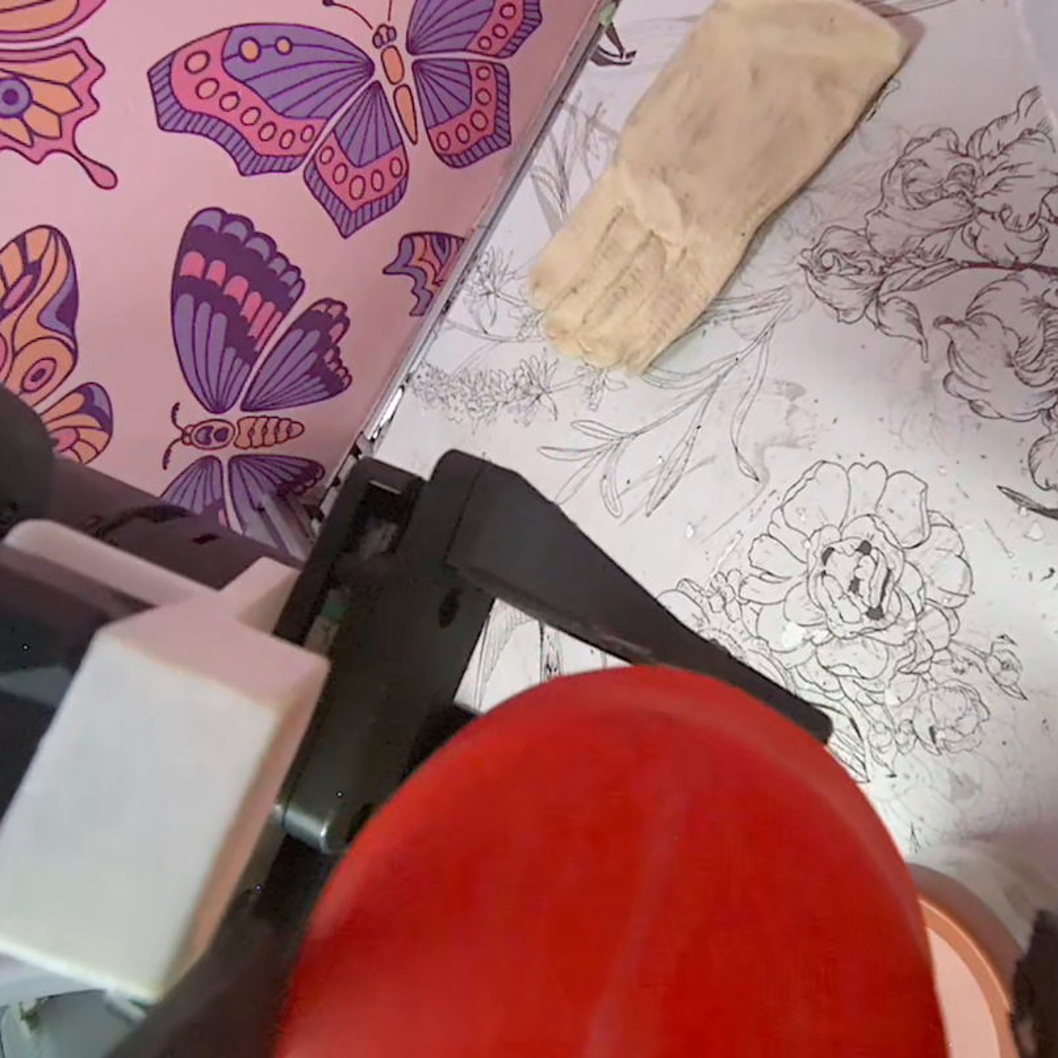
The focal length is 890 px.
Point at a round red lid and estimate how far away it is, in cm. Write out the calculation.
Location: (615, 1035)
Edge pixels: (295, 970), (931, 970)
Size in the image = 931 - 295 = 636 px
True size ≈ 6.2 cm
Depth = focal length × true size / size in the image = 890 × 6.2 / 636 = 8.7 cm
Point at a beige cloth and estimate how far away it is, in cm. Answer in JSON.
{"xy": [782, 66], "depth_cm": 49.5}
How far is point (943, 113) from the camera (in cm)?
43.9
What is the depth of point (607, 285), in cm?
53.7
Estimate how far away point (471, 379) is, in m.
0.611
